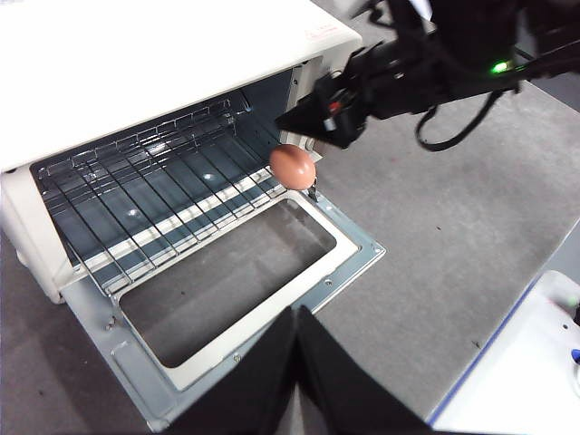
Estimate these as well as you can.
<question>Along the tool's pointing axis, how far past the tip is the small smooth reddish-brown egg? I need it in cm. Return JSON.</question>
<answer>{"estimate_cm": 30.1}</answer>
